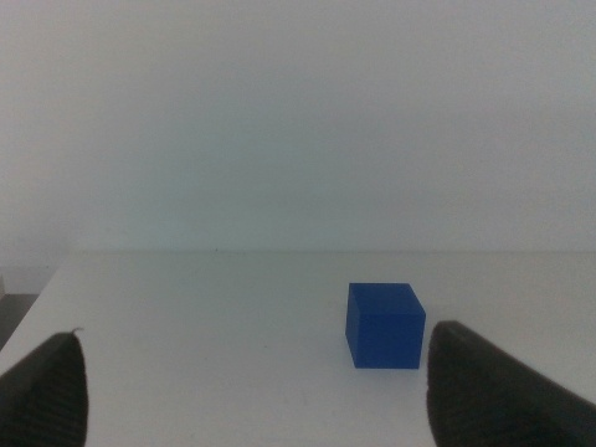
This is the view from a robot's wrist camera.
How far to go forward till I'm level with the blue cube? 27.8 cm
How far must the arm move sideways so the gripper is aligned with the blue cube? 11.1 cm to the right
